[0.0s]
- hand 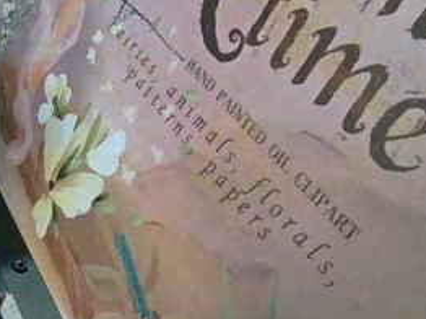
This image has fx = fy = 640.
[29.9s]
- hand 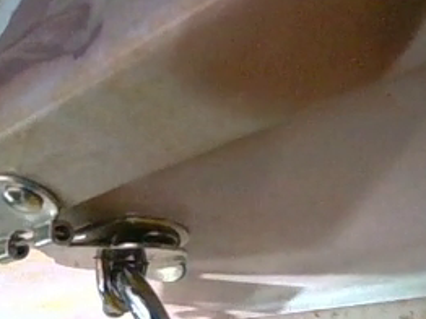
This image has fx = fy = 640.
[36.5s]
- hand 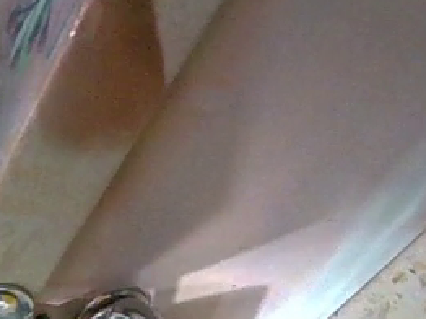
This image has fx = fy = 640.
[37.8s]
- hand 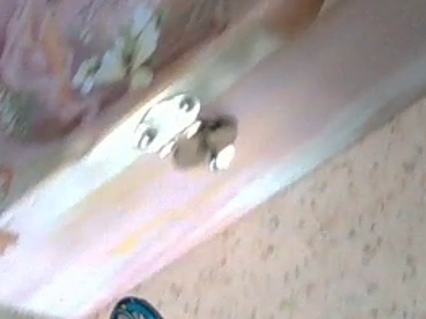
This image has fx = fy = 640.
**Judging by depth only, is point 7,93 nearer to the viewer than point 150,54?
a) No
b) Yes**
a

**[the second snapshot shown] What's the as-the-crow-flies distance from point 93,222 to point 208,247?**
2 cm

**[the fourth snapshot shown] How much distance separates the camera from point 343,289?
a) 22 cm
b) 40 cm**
a

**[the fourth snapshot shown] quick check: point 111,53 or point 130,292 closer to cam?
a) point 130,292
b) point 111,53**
b

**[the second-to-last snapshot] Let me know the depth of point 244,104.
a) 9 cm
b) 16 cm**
a

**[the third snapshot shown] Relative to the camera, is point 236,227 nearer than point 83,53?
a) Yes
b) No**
b

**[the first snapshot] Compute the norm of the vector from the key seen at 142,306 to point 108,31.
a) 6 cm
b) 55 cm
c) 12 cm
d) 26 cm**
a

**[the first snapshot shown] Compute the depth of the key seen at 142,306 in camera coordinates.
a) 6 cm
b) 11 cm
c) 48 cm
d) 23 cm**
b

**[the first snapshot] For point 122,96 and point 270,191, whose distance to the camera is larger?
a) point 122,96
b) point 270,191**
a

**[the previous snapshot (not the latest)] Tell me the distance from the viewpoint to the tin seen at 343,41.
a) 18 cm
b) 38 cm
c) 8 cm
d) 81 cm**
c

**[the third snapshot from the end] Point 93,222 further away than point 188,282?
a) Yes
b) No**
b

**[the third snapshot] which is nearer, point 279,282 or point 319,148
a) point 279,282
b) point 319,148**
b

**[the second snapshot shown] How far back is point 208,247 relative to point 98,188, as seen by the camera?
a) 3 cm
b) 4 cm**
a

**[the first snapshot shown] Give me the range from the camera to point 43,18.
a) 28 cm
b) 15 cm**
b

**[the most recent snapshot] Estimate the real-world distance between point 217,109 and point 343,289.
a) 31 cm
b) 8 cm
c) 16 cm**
b

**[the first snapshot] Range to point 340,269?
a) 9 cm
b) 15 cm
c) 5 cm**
a

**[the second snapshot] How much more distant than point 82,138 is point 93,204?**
2 cm

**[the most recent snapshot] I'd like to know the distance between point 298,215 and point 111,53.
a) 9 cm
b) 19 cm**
a

